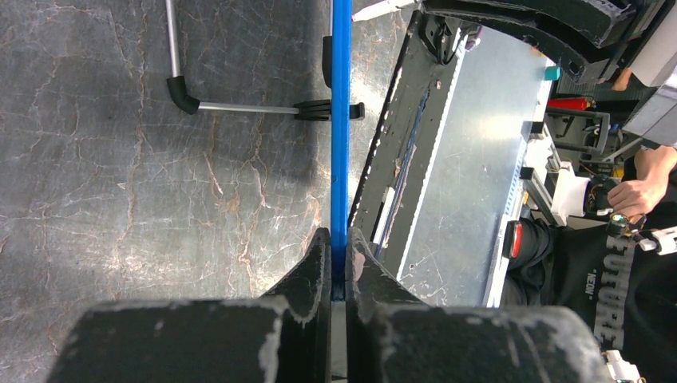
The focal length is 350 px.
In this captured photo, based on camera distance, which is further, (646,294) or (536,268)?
(536,268)

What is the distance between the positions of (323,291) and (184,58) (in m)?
0.21

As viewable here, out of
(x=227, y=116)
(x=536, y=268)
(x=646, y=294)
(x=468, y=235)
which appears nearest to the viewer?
(x=227, y=116)

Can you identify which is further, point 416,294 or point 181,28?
point 416,294

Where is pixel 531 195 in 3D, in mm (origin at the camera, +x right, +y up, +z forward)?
(463, -6, 847)

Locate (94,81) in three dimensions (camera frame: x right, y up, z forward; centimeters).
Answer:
(-14.0, 6.3, 19.2)

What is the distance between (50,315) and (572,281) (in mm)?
1091

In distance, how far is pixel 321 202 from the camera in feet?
1.10

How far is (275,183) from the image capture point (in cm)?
29.3

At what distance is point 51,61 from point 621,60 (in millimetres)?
317

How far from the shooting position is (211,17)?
0.23 meters

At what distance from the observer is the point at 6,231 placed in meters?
0.17

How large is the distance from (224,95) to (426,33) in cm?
27.8

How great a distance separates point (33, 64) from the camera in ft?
0.57

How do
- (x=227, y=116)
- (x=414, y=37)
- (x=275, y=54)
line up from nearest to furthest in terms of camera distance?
(x=227, y=116), (x=275, y=54), (x=414, y=37)

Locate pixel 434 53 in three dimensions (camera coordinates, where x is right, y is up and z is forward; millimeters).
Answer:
(116, 179, 440)

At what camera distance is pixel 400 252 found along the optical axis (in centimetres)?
44.7

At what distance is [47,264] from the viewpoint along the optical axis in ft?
0.62

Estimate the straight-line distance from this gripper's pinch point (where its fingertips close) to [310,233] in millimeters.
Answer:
185

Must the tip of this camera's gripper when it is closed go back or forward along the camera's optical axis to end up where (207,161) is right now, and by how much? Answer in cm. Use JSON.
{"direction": "forward", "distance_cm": 9.7}

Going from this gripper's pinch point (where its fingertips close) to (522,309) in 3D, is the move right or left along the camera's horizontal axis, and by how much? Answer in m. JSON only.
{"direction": "right", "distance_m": 0.019}

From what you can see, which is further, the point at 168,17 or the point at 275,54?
the point at 275,54

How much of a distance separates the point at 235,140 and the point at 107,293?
13.0 cm

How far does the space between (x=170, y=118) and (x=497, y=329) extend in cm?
23.9

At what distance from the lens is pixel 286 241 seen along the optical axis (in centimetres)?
31.0

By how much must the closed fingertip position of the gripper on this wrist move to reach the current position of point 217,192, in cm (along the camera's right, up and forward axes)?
(-9.2, 1.9, 10.6)

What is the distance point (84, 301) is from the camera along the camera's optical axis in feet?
0.67
